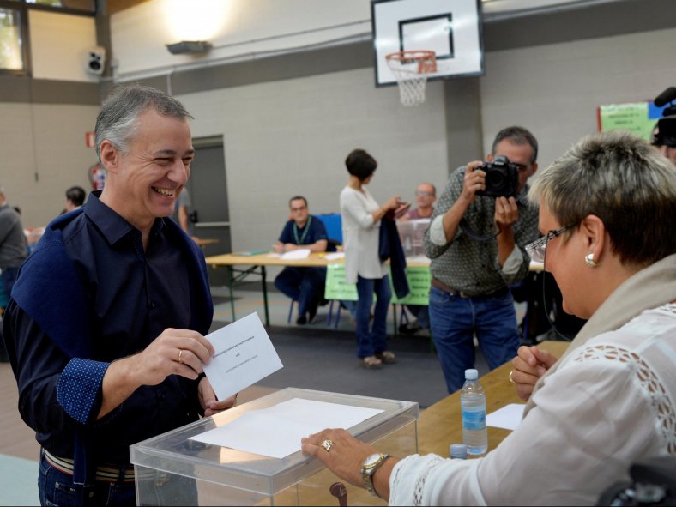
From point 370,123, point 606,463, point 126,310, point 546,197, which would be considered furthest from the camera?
point 370,123

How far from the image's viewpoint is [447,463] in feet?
3.76

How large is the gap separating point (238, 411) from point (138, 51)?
35.1 ft

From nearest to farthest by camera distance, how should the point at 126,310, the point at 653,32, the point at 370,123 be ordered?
1. the point at 126,310
2. the point at 653,32
3. the point at 370,123

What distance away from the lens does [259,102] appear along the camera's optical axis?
397 inches

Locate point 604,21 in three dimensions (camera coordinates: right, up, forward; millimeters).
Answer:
(2720, 2375, 7652)

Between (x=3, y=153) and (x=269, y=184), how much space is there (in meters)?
3.80

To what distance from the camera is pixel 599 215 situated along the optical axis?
1214 mm

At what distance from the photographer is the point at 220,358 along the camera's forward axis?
1.35 metres

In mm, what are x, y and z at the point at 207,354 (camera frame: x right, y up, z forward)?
(-232, -179, 1312)

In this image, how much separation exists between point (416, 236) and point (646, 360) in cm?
548

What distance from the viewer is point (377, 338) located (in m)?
5.92

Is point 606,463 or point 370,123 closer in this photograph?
point 606,463

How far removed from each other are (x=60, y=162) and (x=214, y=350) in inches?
419

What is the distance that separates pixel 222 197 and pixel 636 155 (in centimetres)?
975

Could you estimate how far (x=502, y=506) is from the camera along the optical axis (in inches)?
41.1

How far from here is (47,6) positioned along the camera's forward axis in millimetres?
10854

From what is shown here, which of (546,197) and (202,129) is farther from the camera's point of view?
(202,129)

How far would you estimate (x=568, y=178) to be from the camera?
1.25m

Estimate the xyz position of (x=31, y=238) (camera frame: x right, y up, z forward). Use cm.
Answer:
(-385, 19, 923)

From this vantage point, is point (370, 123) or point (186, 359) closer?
point (186, 359)

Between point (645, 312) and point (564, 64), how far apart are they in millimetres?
7341

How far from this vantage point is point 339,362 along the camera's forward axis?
5.97 metres
